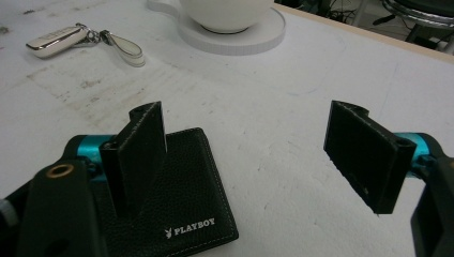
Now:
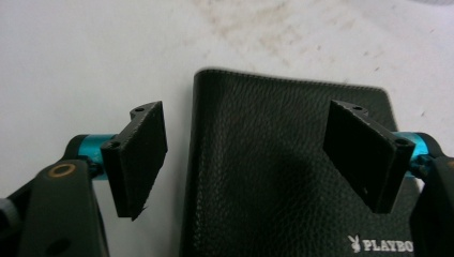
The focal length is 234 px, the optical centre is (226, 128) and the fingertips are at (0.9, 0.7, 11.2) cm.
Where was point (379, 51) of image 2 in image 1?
[214, 99]
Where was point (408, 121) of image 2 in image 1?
[231, 140]
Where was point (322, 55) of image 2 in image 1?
[170, 115]
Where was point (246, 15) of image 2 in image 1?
[114, 106]
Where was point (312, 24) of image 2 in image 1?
[163, 96]
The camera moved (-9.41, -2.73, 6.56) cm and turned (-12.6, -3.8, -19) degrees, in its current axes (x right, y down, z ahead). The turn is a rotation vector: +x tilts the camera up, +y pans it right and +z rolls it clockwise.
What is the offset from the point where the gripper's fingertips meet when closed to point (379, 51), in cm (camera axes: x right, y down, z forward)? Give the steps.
Match in image 1: (214, 99)
Lens distortion: small
Without the rotation = (214, 99) rotated by (12.6, 3.8, 19) degrees = (249, 45)
Shift in x = 249 - 379 = -130 px
Pixels from centre = 249 - 226 = 23 px
Depth = (focal length * move right - pixels from centre * move ahead) / shift = (234 * (-9.41) - 23 * 6.56) / (-130) = (-2201.94 - 150.88) / (-130) = -2352.82 / (-130) = 18.1 cm
Right of the camera ~ 12.0 cm
Down from the camera ~ -6.0 cm
From the fingertips = (right, down, depth) - fingertips = (12.0, -6.0, 18.1) - (0.9, 0.7, 11.2) = (11.1, -6.7, 6.9) cm
Between the fingers? no
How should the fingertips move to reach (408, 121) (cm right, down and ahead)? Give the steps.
Match in image 1: (231, 140)
Lens distortion: small
Without the rotation = (231, 140) rotated by (12.6, 3.8, 19) degrees = (251, 93)
Shift in x = 251 - 408 = -157 px
Pixels from centre = 251 - 226 = 25 px
Depth = (focal length * move right - pixels from centre * move ahead) / shift = (234 * (-9.41) - 25 * 6.56) / (-157) = (-2201.94 - 164) / (-157) = -2365.94 / (-157) = 15.1 cm
Right of the camera = (x - centre x) * depth / focal length = (408 - 226) * 15.1 / 234 = 11.7 cm
Down from the camera = (y - centre y) * depth / focal length = (121 - 128) * 15.1 / 234 = -0.5 cm
From the fingertips = (right, down, depth) - fingertips = (11.7, -0.5, 15.1) - (0.9, 0.7, 11.2) = (10.8, -1.2, 3.9) cm
Between the fingers? no
